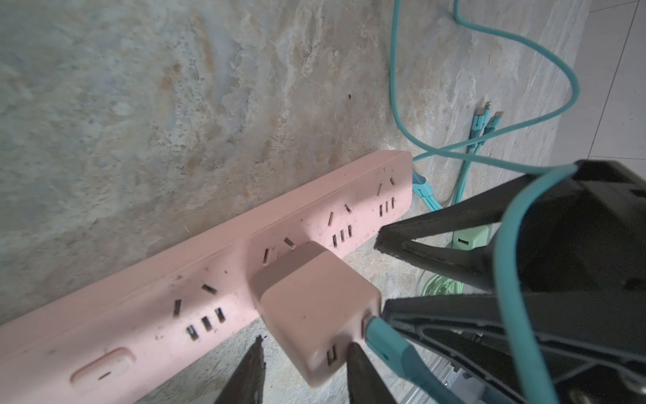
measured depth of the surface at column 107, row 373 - 7.7 cm
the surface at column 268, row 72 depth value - 12.1 cm
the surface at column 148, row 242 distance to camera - 10.1 cm
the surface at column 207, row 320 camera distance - 9.8 cm
